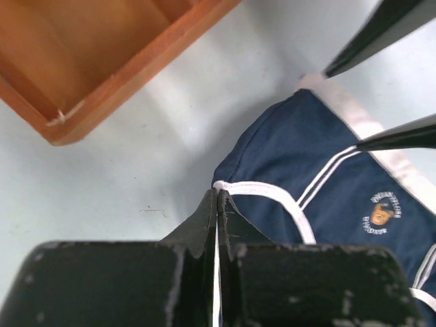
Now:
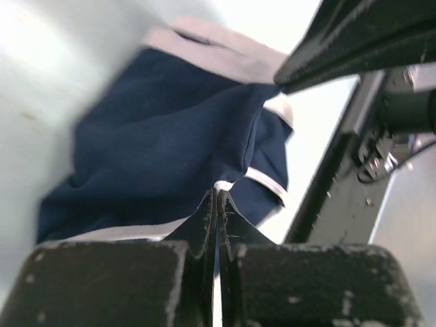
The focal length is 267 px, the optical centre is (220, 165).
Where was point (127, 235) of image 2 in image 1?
hidden
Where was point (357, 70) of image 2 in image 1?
moved
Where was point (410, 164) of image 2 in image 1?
out of view
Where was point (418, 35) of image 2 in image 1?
out of view
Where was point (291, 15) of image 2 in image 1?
out of view
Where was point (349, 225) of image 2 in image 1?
out of view
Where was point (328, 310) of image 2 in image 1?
on the gripper
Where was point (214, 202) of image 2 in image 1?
on the gripper
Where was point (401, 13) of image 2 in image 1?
out of view
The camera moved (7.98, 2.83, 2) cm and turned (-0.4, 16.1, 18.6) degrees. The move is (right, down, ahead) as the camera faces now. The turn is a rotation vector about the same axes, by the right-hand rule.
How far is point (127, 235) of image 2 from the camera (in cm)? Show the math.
Same point in image 1: hidden, so can't triangulate
Estimated depth ~ 16.4 cm
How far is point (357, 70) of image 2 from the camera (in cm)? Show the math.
Same point in image 1: it moved, so can't triangulate
Estimated depth ~ 12.9 cm
